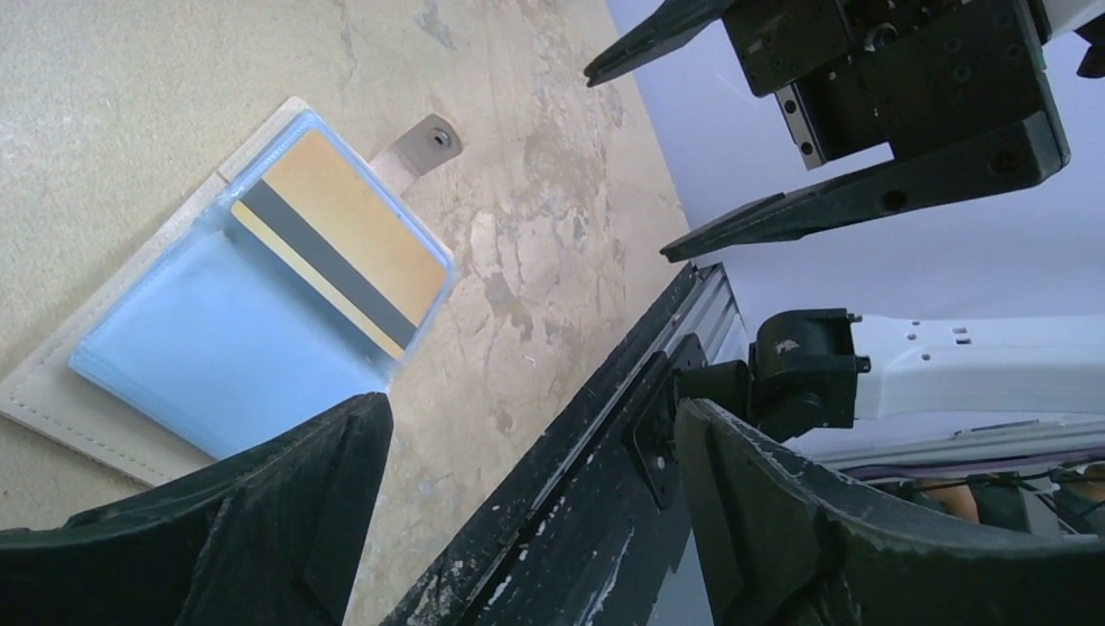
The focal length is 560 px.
The longest side of the yellow-orange credit card at (312, 209) is approximately 86 millimetres.
The straight-line distance between the yellow-orange credit card at (312, 209) and the card holder at (266, 325) is 49 millimetres.
The range from the camera to the yellow-orange credit card at (312, 209) is 216 millimetres.
